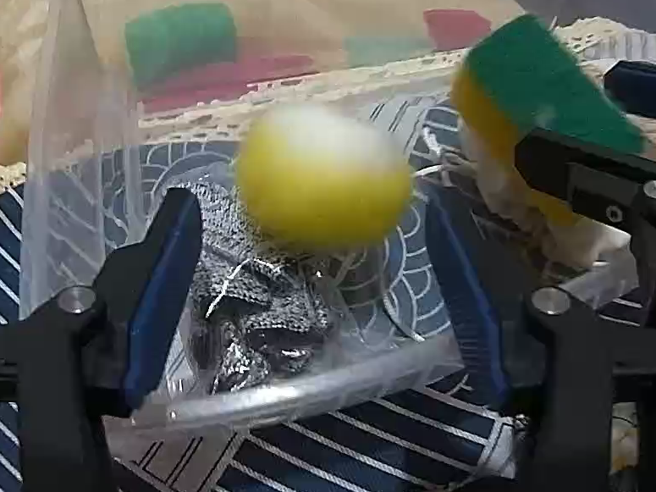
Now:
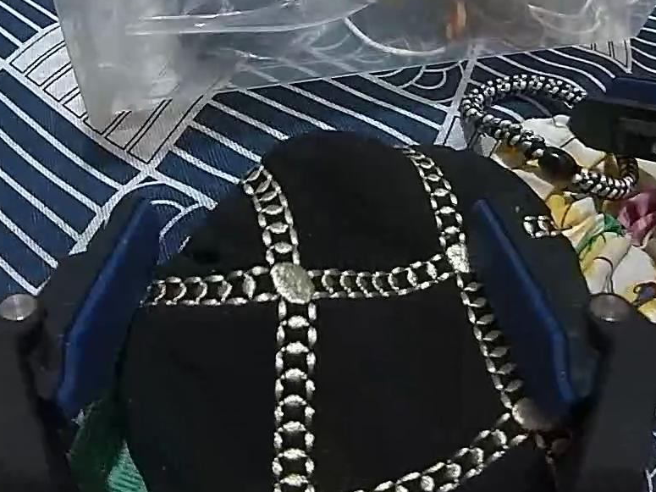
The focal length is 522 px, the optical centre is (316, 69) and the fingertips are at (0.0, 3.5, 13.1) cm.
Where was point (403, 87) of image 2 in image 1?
[450, 393]
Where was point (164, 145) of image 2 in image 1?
[206, 483]
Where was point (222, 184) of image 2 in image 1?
out of view
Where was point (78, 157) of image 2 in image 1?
[119, 488]
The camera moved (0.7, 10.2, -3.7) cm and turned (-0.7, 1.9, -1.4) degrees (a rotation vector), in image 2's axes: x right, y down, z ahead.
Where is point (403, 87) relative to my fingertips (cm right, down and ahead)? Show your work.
Match in image 1: (450, 393)
Lens distortion: too large to triangulate
Depth ~ 18.6 cm
Right of the camera = (x - centre x) * depth / focal length = (403 - 316) * 18.6 / 522 = 3.1 cm
Down from the camera = (y - centre y) * depth / focal length = (87 - 69) * 18.6 / 522 = 0.6 cm
Offset = (right, down, depth) - fingertips = (3.1, 0.6, 18.6) - (0.0, 3.5, 13.1) = (3.1, -2.9, 5.5) cm
Between the fingers? no
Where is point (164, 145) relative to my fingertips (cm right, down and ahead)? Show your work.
Match in image 1: (206, 483)
Lens distortion: too large to triangulate
Depth ~ 15.9 cm
Right of the camera ~ -4.8 cm
Down from the camera ~ 2.4 cm
Offset = (right, down, depth) - fingertips = (-4.8, 2.4, 15.9) - (0.0, 3.5, 13.1) = (-4.8, -1.1, 2.8) cm
Between the fingers? no
